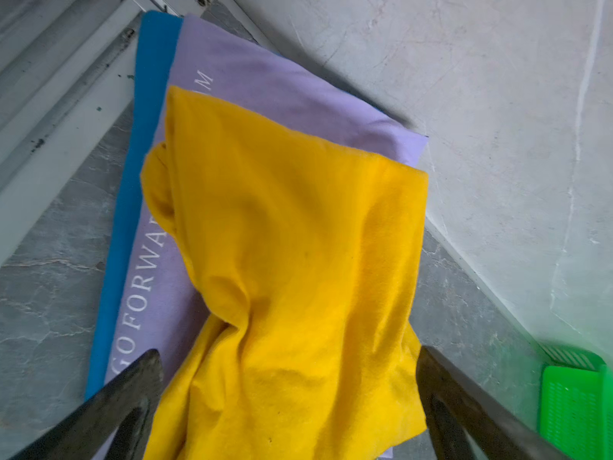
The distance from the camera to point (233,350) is 12.0 cm.
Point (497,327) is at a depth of 48.9 cm.
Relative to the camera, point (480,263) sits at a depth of 44.1 cm.
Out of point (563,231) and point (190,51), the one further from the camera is point (563,231).
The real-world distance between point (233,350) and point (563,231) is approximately 38.3 cm.
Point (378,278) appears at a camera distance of 17.6 cm.
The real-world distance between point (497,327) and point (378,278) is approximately 44.7 cm.
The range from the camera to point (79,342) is 13.8 cm.
